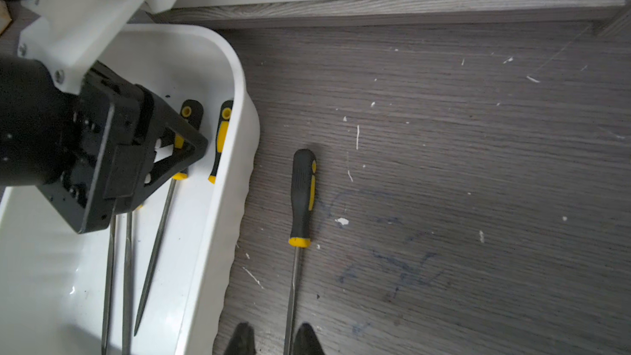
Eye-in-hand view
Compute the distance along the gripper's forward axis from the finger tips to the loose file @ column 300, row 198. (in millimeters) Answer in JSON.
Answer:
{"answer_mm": 97}
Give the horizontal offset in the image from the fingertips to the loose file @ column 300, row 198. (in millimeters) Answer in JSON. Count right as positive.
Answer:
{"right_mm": 12}
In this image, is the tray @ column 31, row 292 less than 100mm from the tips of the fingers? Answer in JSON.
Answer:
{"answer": false}
